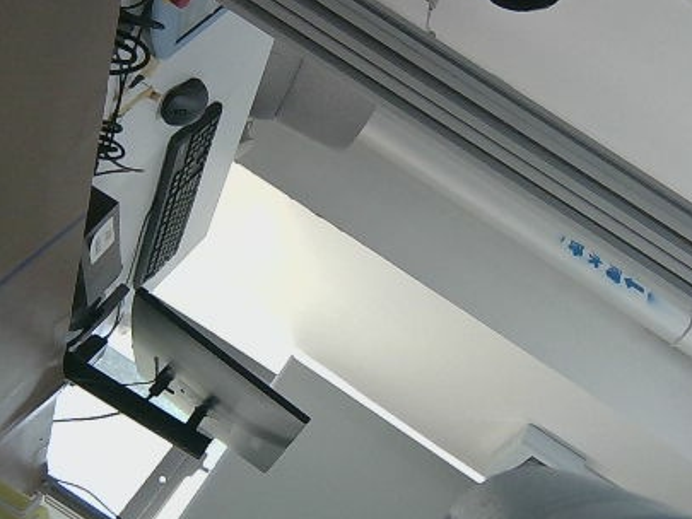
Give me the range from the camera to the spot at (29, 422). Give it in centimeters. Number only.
119.5
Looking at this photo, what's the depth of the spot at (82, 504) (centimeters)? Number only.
144.9
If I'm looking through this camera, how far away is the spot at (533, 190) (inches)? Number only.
23.3
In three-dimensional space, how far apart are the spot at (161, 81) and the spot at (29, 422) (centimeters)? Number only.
53.9
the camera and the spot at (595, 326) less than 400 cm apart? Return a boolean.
true
